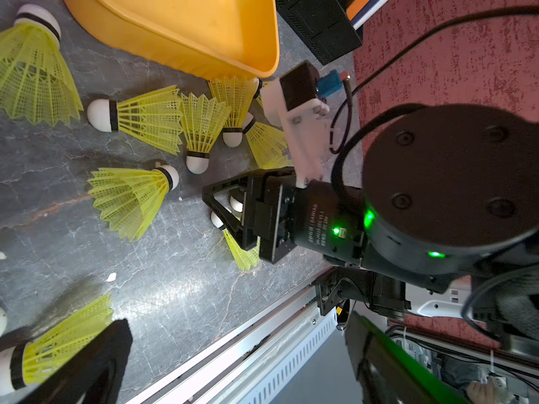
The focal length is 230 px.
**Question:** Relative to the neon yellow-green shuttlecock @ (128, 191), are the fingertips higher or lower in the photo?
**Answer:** lower

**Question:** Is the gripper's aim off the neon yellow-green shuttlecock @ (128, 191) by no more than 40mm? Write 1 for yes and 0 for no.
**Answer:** 0

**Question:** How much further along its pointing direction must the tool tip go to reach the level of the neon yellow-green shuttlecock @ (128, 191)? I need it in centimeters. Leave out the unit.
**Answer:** 12.4

